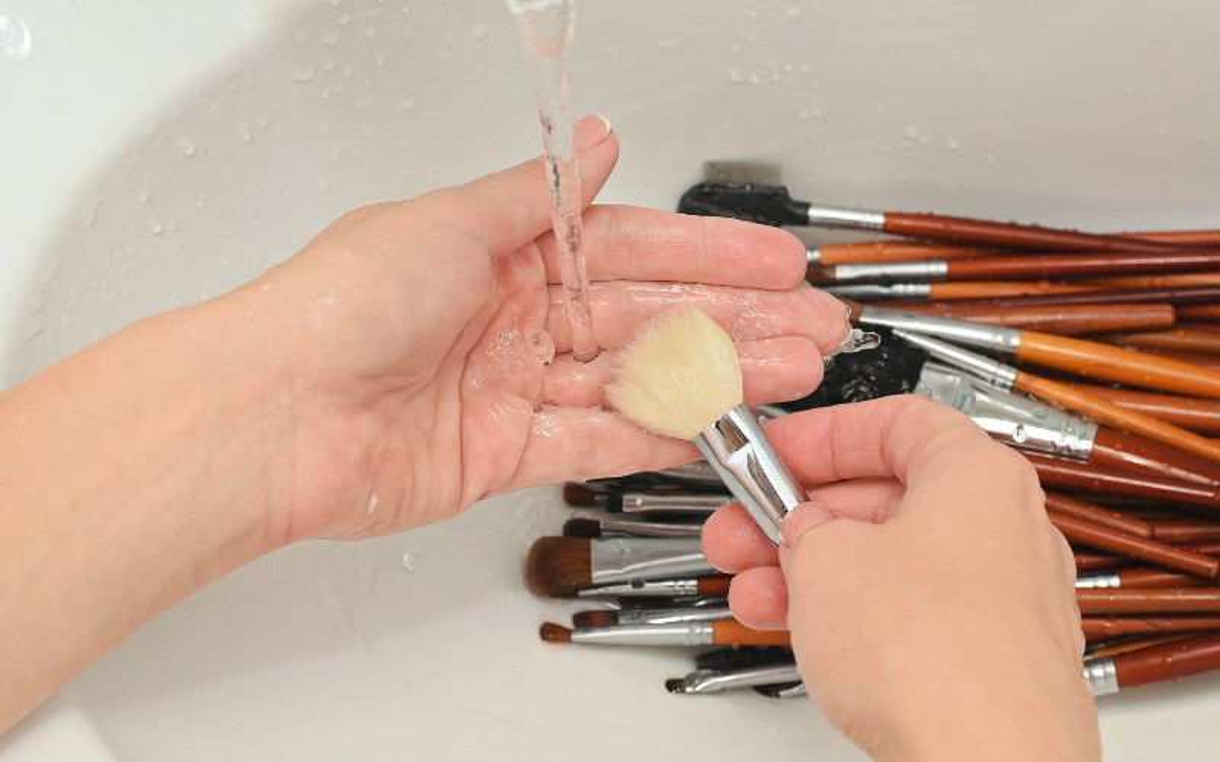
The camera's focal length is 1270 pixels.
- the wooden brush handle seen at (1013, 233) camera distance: 46.2 centimetres.
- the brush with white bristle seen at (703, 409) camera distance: 32.7 centimetres.
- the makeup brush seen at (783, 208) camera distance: 47.7 centimetres.
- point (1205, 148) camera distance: 46.9 centimetres.
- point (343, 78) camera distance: 41.7 centimetres.
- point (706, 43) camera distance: 45.5 centimetres.
